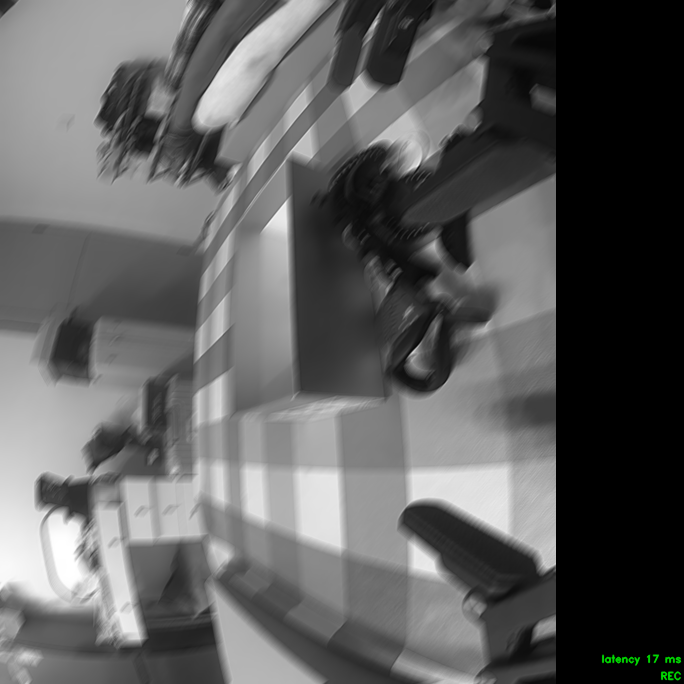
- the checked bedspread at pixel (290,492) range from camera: 0.27 m.
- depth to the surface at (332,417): 0.24 m.
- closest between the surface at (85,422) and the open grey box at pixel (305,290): The open grey box at pixel (305,290).
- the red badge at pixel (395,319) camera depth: 0.18 m.
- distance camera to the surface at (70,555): 1.36 m.
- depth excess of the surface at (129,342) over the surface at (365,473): 1.43 m.
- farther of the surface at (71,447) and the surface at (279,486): The surface at (71,447).
